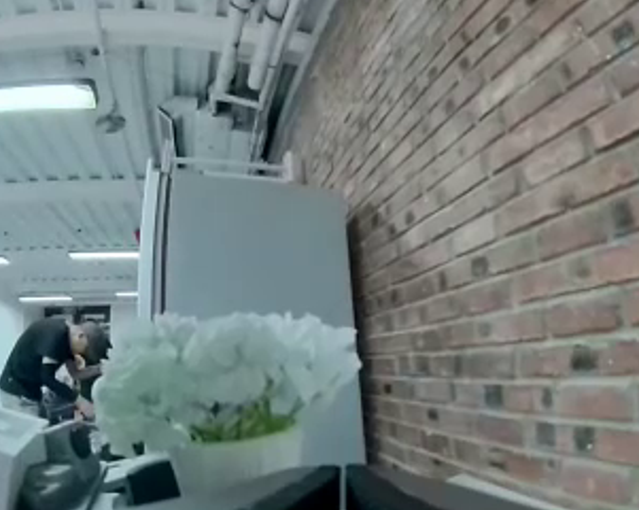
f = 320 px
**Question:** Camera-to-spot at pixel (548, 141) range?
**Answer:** approx. 41.4 cm

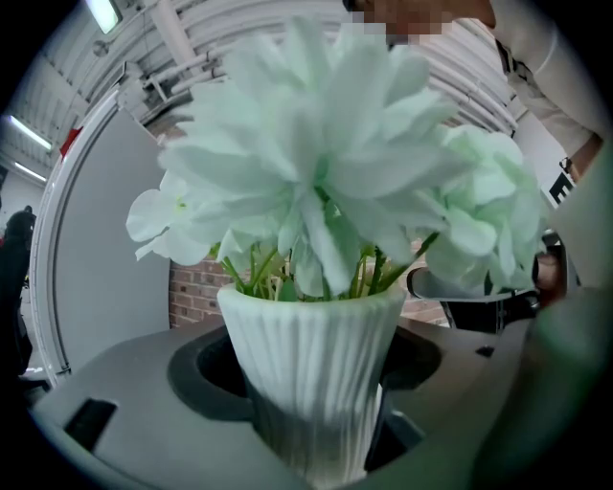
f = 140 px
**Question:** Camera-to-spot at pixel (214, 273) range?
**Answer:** approx. 57.8 cm

